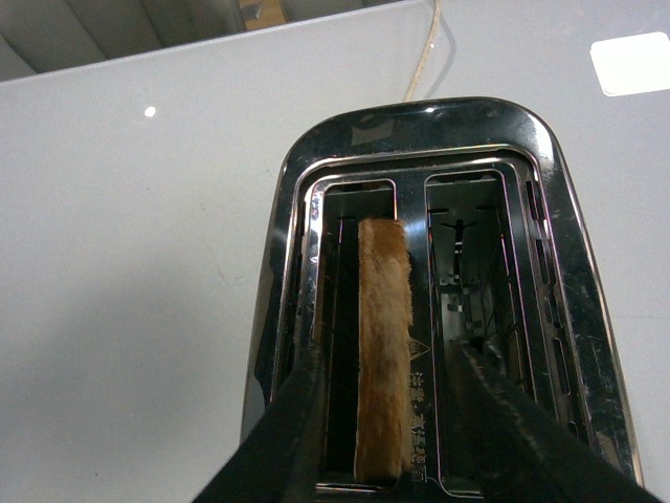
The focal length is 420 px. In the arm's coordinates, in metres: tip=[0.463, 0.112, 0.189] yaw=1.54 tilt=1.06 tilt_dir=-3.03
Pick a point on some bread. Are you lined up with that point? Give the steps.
Bread: pixel (381, 346)
Going straight down, the gripper lands at: (397, 400)
Gap right in the image ≈ -0.004 m
Gap up in the image ≈ 0.018 m
Image right, in the arm's axes = (cos(yaw), sin(yaw)) = (cos(1.54), sin(1.54)) = (0.031, 1.000)
Image up, in the arm's axes = (-sin(yaw), cos(yaw)) = (-1.000, 0.031)
Move = gap right * image right + gap up * image up = -0.004 * (0.031, 1.000) + 0.018 * (-1.000, 0.031) = (-0.018, -0.003) m
Goal = tip + move = (0.463, 0.112) + (-0.018, -0.003) = (0.445, 0.109) m
Distance to move = sqrt((-0.018)^2 + (-0.003)^2) = 0.018 m
Lined up (within 0.02 m)? 0.018 < 0.02, so yes
